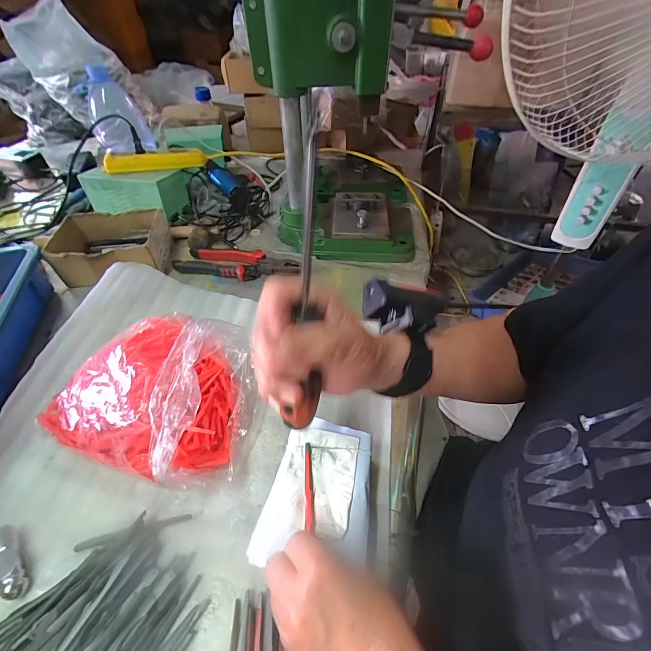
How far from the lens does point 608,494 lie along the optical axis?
0.565ft

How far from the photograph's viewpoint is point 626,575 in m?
0.16

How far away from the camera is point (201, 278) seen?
565mm

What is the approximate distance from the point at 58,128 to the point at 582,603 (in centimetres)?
140.8

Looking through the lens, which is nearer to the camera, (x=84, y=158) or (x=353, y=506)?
(x=353, y=506)

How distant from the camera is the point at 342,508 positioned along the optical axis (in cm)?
28.7

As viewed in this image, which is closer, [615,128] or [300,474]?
[300,474]

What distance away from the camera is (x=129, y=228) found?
0.61 meters

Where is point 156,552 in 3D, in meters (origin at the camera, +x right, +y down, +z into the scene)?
(-0.151, 0.203, 0.301)

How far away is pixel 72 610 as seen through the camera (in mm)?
270

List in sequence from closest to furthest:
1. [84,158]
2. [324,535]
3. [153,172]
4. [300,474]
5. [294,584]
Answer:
1. [294,584]
2. [324,535]
3. [300,474]
4. [153,172]
5. [84,158]

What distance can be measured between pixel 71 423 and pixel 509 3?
1.862 ft

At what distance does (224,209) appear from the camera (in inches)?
27.86

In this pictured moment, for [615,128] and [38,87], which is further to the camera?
[38,87]

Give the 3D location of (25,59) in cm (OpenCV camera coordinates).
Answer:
(-73.6, -65.2, 82.4)

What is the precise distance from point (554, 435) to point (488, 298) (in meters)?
1.10

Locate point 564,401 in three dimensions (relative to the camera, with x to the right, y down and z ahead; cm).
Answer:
(15.1, 4.9, 21.3)

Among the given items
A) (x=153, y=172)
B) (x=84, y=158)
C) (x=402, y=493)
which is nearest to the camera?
(x=402, y=493)

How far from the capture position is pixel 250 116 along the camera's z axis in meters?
0.91

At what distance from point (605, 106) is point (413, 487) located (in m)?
0.51

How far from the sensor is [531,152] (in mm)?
1350

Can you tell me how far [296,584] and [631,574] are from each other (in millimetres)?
172

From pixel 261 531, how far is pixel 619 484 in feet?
0.82
